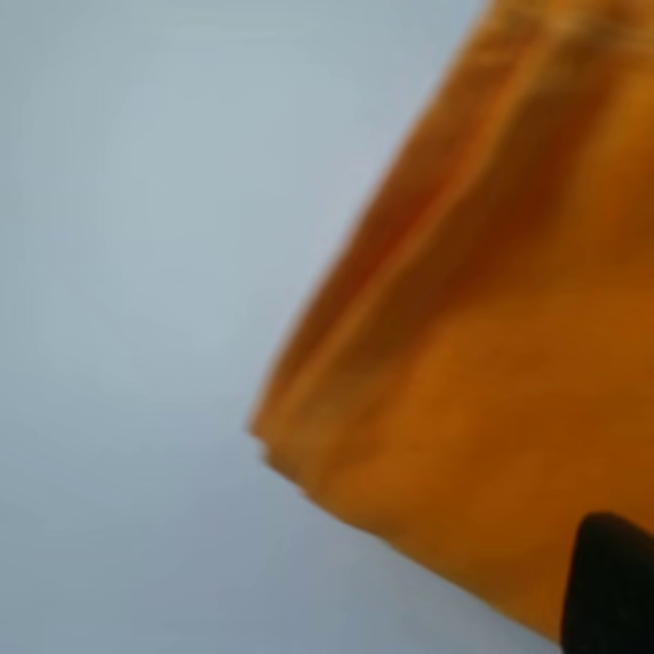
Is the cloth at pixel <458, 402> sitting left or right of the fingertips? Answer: right
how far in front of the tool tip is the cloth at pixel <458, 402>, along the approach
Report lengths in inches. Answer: 6
